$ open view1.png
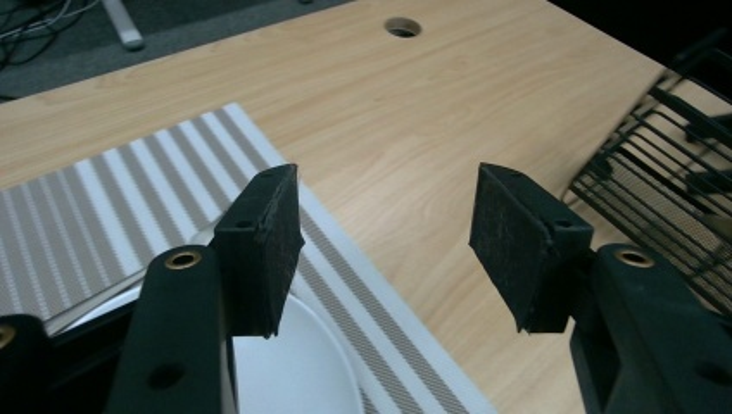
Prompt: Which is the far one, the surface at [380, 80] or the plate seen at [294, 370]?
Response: the surface at [380, 80]

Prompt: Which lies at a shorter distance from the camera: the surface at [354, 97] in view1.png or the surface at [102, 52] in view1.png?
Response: the surface at [354, 97] in view1.png

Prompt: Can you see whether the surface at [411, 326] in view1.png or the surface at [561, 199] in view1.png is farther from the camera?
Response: the surface at [561, 199] in view1.png

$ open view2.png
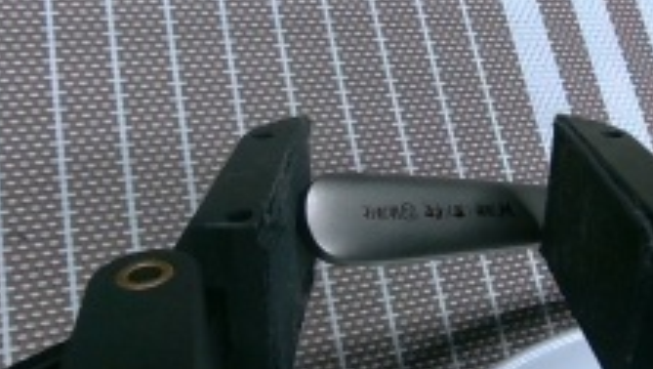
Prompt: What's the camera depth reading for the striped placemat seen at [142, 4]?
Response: 15.8 cm

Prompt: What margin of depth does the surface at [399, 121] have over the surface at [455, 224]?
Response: 5.3 cm

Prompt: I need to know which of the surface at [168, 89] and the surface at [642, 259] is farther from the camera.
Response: the surface at [168, 89]

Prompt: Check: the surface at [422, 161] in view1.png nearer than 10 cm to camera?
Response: nope

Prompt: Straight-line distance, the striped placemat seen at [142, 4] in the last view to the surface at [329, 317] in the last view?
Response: 8.7 cm

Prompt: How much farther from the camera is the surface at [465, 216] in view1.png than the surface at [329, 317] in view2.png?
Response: 17.9 cm

